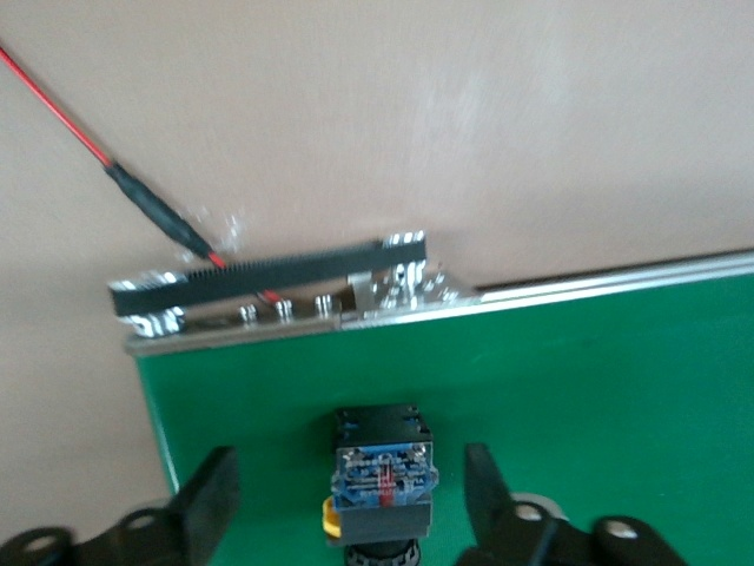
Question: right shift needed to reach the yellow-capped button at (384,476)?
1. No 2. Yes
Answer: 2

